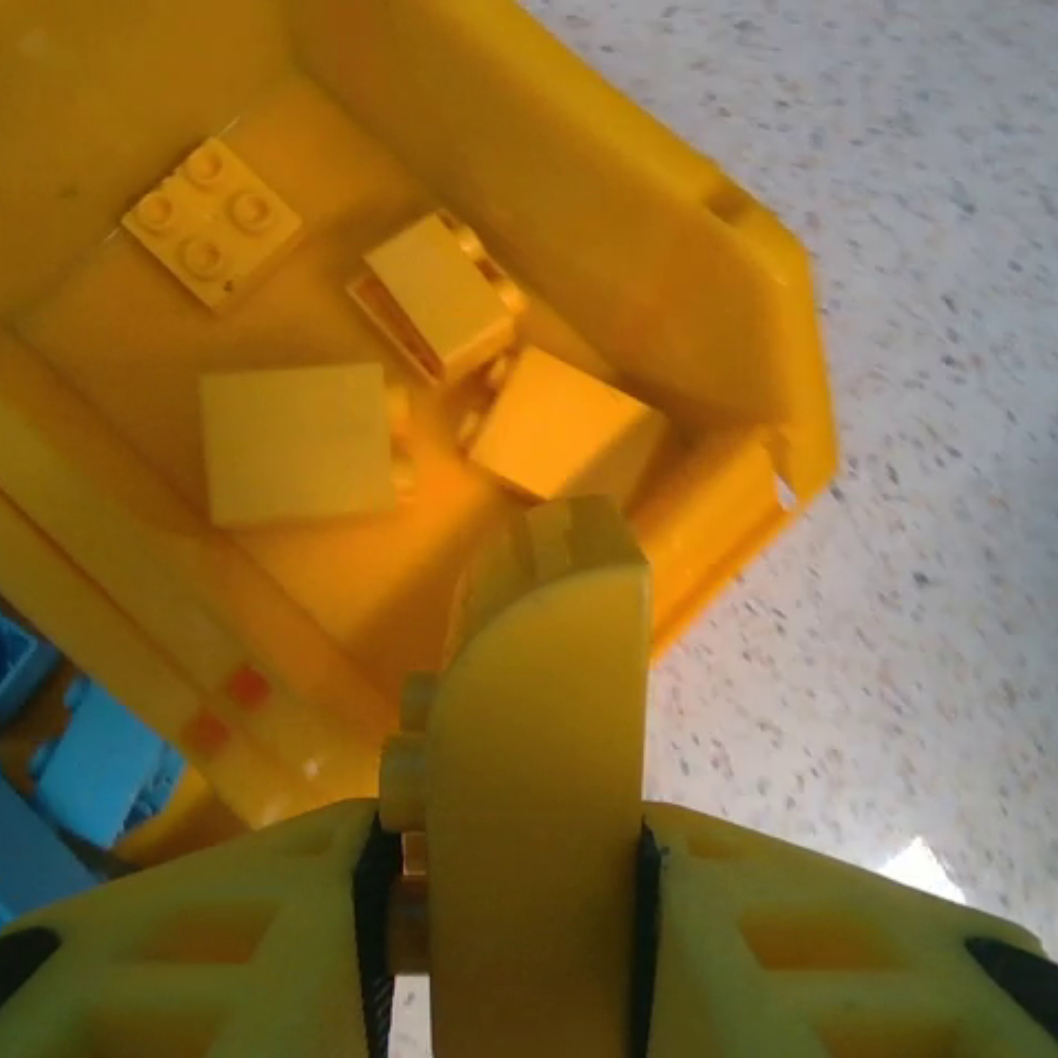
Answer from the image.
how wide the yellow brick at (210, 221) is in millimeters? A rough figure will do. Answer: 32
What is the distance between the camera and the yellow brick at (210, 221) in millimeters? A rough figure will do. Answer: 206
